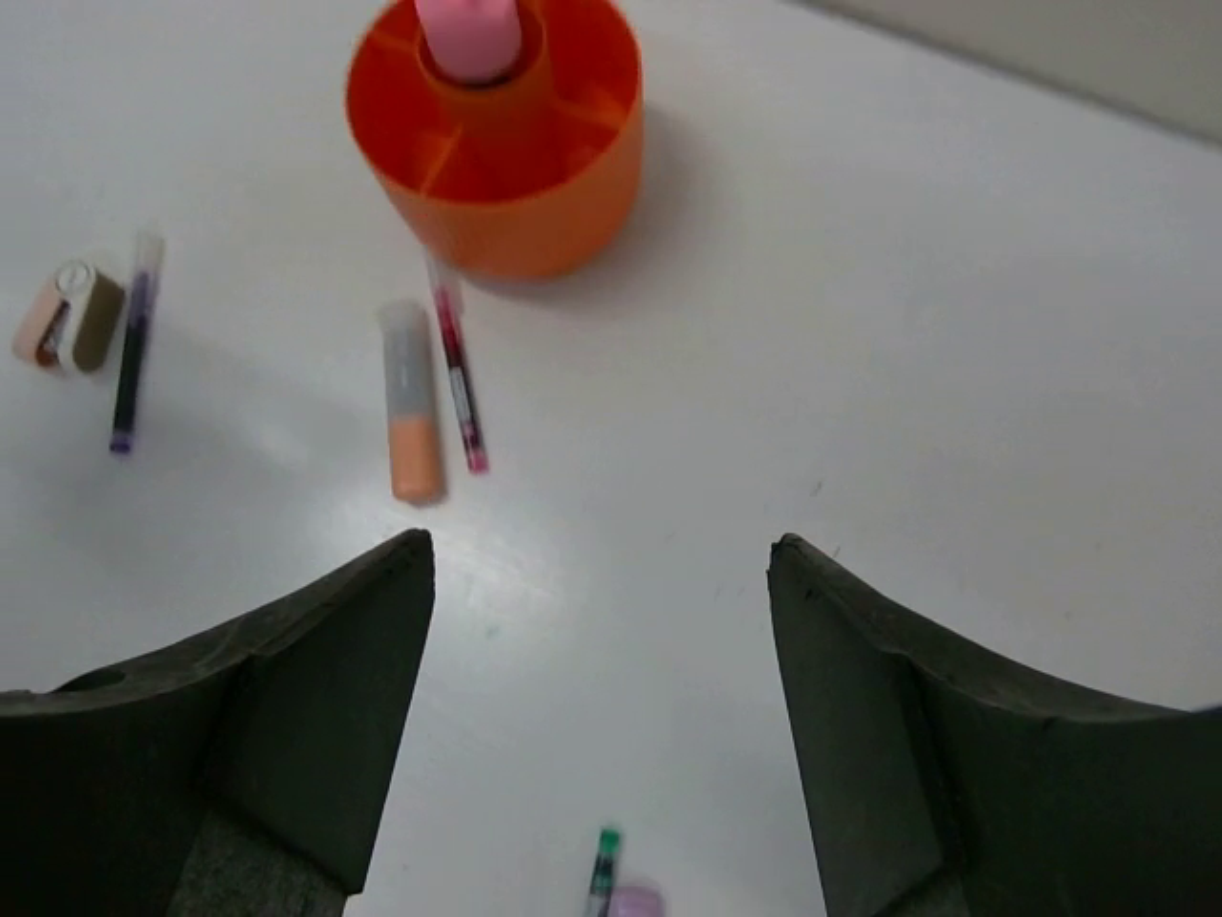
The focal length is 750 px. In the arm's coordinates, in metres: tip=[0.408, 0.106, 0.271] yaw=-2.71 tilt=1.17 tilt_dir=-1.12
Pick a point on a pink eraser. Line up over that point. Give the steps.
Pink eraser: pixel (472, 37)
Spot straight below the gripper: (642, 633)
Error right in the picture ≈ -0.066 m
Error up in the picture ≈ 0.236 m
Picture right, in the arm's axes = (cos(yaw), sin(yaw)) = (cos(-2.71), sin(-2.71)) = (-0.908, -0.418)
Picture up, in the arm's axes = (-sin(yaw), cos(yaw)) = (0.418, -0.908)
Move = error right * picture right + error up * picture up = -0.066 * (-0.908, -0.418) + 0.236 * (0.418, -0.908) = (0.159, -0.187) m
Goal = tip + move = (0.408, 0.106) + (0.159, -0.187) = (0.567, -0.081) m
Distance to move = sqrt(0.159^2 + (-0.187)^2) = 0.245 m
Lined up before moving (within 0.02 m)? 0.245 >= 0.02, so no
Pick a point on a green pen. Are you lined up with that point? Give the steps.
Green pen: pixel (608, 841)
Spot straight below the gripper: (642, 633)
Error right in the picture ≈ -0.017 m
Error up in the picture ≈ -0.099 m
Picture right, in the arm's axes = (cos(yaw), sin(yaw)) = (cos(-2.71), sin(-2.71)) = (-0.908, -0.418)
Picture up, in the arm's axes = (-sin(yaw), cos(yaw)) = (0.418, -0.908)
Move = error right * picture right + error up * picture up = -0.017 * (-0.908, -0.418) + (-0.099) * (0.418, -0.908) = (-0.026, 0.097) m
Goal = tip + move = (0.408, 0.106) + (-0.026, 0.097) = (0.382, 0.203) m
Distance to move = sqrt((-0.026)^2 + 0.097^2) = 0.100 m
Lined up (within 0.02 m)? 0.100 >= 0.02, so no
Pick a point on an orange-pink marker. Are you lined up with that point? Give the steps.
Orange-pink marker: pixel (417, 476)
Spot straight below the gripper: (642, 633)
Error right in the picture ≈ -0.119 m
Error up in the picture ≈ 0.080 m
Picture right, in the arm's axes = (cos(yaw), sin(yaw)) = (cos(-2.71), sin(-2.71)) = (-0.908, -0.418)
Picture up, in the arm's axes = (-sin(yaw), cos(yaw)) = (0.418, -0.908)
Move = error right * picture right + error up * picture up = -0.119 * (-0.908, -0.418) + 0.080 * (0.418, -0.908) = (0.141, -0.023) m
Goal = tip + move = (0.408, 0.106) + (0.141, -0.023) = (0.549, 0.083) m
Distance to move = sqrt(0.141^2 + (-0.023)^2) = 0.143 m
Lined up (within 0.02 m)? 0.143 >= 0.02, so no
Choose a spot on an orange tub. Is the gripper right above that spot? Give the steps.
Orange tub: pixel (510, 176)
Spot straight below the gripper: (642, 633)
Error right in the picture ≈ -0.066 m
Error up in the picture ≈ 0.231 m
Picture right, in the arm's axes = (cos(yaw), sin(yaw)) = (cos(-2.71), sin(-2.71)) = (-0.908, -0.418)
Picture up, in the arm's axes = (-sin(yaw), cos(yaw)) = (0.418, -0.908)
Move = error right * picture right + error up * picture up = -0.066 * (-0.908, -0.418) + 0.231 * (0.418, -0.908) = (0.156, -0.182) m
Goal = tip + move = (0.408, 0.106) + (0.156, -0.182) = (0.564, -0.076) m
Distance to move = sqrt(0.156^2 + (-0.182)^2) = 0.240 m
Lined up (within 0.02 m)? 0.240 >= 0.02, so no
